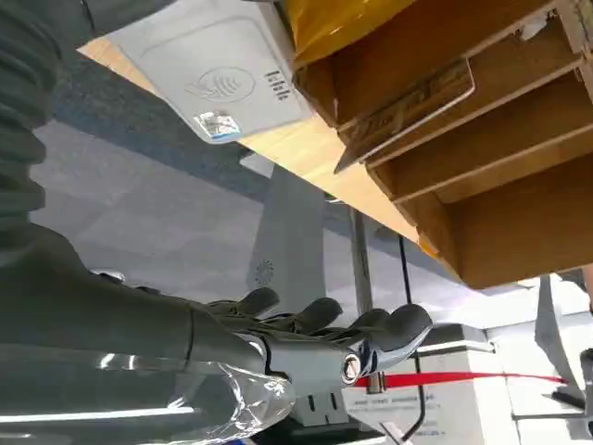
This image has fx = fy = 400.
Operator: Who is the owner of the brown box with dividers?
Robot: The photo does not show who owns the box.
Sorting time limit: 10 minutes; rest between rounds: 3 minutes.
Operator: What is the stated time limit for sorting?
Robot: 10 minutes.
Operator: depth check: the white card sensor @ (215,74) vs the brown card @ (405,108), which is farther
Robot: white card sensor
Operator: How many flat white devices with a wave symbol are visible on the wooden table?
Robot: One.
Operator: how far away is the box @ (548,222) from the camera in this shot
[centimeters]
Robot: 21
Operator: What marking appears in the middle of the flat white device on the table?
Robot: It bears a contactless-style symbol with curved wave lines inside an oval outline.
